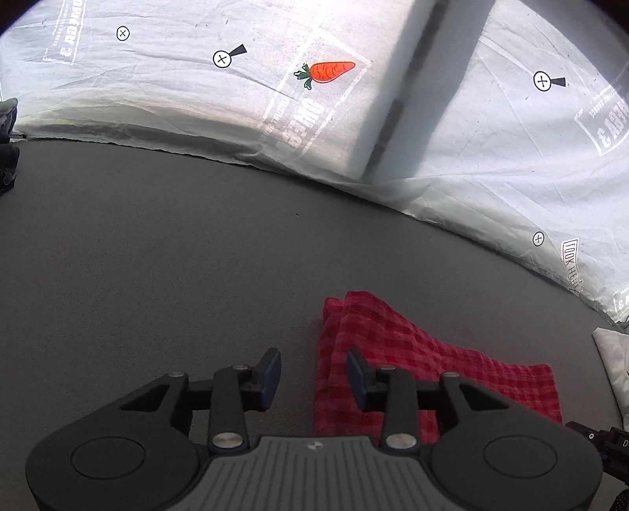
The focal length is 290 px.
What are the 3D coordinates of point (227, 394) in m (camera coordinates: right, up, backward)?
(-0.026, -0.033, -0.083)

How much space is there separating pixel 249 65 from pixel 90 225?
0.902ft

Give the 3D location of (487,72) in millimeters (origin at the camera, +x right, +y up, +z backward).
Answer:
(204, 252, -228)

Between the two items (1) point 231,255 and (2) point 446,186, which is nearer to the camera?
(1) point 231,255

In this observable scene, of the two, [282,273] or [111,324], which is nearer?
[111,324]

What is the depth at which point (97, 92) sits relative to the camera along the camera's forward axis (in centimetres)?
31.5

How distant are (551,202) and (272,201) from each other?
44.1 centimetres

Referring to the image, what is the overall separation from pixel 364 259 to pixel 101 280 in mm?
261

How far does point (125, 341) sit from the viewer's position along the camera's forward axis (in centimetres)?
18.2

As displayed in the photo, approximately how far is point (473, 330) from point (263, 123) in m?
0.376

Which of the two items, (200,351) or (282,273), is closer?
(200,351)

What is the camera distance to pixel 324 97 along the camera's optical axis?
0.313 meters

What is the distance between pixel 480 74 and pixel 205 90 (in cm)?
36.3

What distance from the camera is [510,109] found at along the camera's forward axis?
0.833 ft

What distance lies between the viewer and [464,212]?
1.300 feet

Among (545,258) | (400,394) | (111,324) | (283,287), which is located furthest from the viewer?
(545,258)

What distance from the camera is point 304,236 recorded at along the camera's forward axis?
307 mm

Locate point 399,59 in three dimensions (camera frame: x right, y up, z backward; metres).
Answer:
(0.099, 0.261, -0.251)

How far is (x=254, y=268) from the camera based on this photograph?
0.260m

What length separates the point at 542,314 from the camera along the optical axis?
35.2 cm

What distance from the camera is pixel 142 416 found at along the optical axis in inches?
2.48

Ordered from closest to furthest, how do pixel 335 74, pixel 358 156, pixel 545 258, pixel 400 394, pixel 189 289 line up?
pixel 400 394 < pixel 189 289 < pixel 335 74 < pixel 358 156 < pixel 545 258

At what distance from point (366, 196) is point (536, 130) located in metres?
0.266
